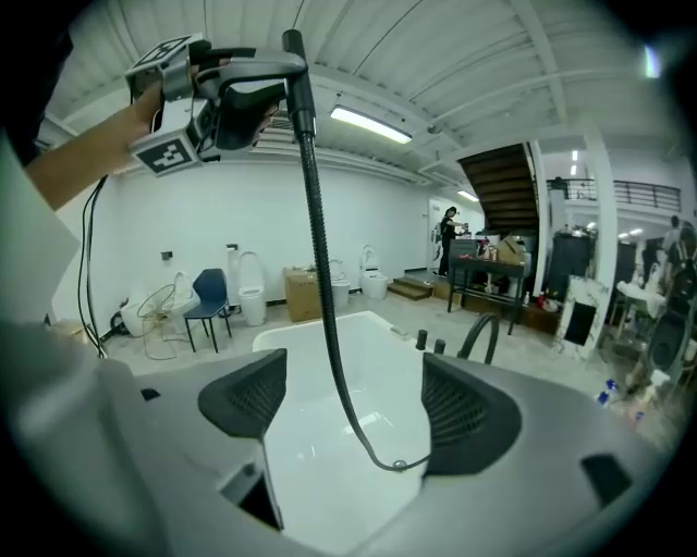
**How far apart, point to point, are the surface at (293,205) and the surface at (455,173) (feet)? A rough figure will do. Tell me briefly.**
About 12 feet apart.

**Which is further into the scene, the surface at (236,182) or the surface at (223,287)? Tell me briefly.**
The surface at (236,182).

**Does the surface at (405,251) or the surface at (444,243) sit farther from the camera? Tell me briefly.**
The surface at (405,251) is further away.

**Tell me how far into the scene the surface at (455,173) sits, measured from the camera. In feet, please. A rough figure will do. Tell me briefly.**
The camera is 10 feet from the surface at (455,173).

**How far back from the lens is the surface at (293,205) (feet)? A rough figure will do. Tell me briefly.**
About 8 feet.

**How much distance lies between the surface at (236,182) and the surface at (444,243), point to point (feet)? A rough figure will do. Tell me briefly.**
Just about 13 feet.

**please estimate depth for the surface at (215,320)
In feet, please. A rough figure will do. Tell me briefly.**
Depth: 7 feet.

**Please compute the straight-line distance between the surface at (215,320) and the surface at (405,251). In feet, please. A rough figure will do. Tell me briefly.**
Best guess: 13 feet.

